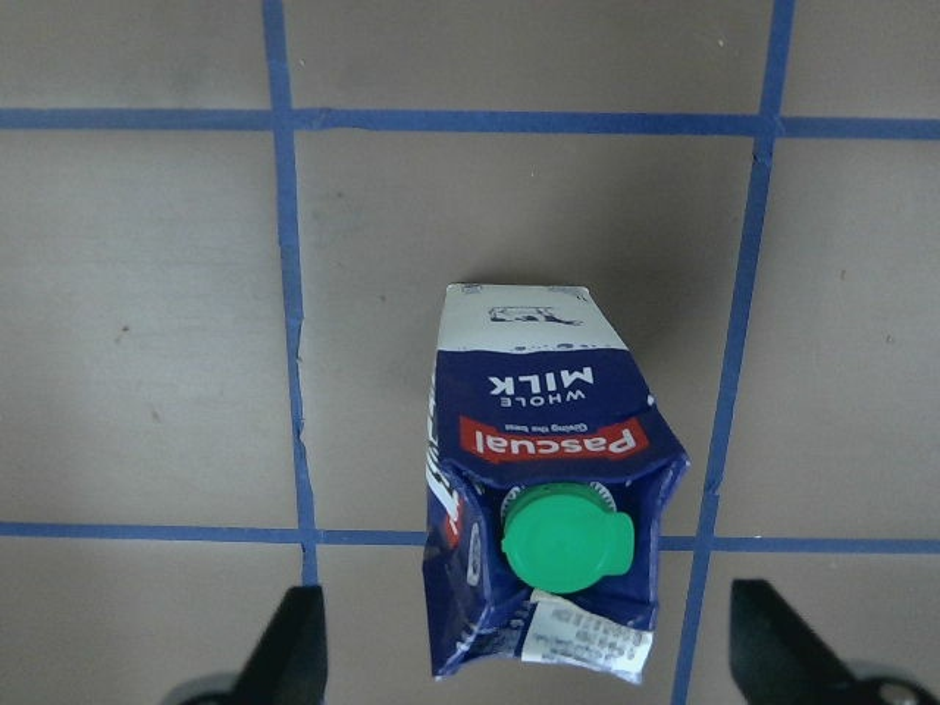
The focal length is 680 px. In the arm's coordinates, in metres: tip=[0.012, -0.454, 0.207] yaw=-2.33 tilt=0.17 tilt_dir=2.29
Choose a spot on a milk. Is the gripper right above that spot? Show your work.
Milk: pixel (544, 514)
Where the gripper would land: (517, 537)
Gap right in the picture: about 0.007 m
Gap up in the picture: about 0.007 m
Picture right, in the arm's axes = (cos(yaw), sin(yaw)) = (cos(-2.33), sin(-2.33)) = (-0.688, -0.725)
Picture up, in the arm's axes = (-sin(yaw), cos(yaw)) = (0.725, -0.688)
Move = gap right * picture right + gap up * picture up = 0.007 * (-0.688, -0.725) + 0.007 * (0.725, -0.688) = (0.000, -0.010) m
Target = tip + move = (0.012, -0.454) + (0.000, -0.010) = (0.012, -0.464) m
Distance to move = sqrt(0.000^2 + (-0.010)^2) = 0.010 m
Lined up (within 0.02 m)? 0.010 < 0.02, so yes
